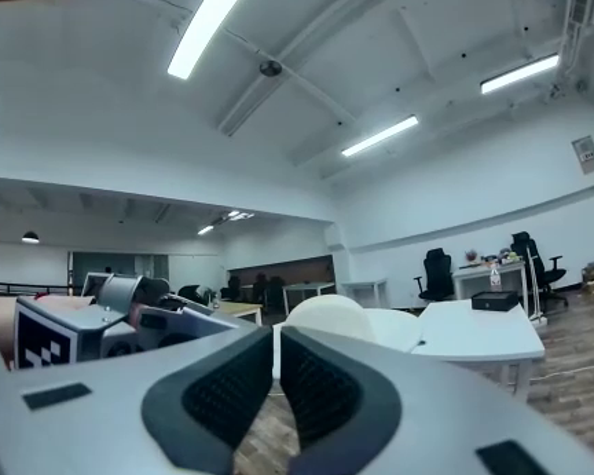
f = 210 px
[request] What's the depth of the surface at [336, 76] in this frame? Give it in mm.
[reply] about 2194 mm
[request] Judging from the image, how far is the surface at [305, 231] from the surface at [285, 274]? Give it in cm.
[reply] about 142.4 cm
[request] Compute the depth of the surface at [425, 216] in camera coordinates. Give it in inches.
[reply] about 135.5 in
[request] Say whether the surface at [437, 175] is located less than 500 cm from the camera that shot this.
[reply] yep
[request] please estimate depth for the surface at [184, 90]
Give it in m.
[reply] about 2.089 m
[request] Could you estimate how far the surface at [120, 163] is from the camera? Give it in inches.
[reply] about 71.0 in
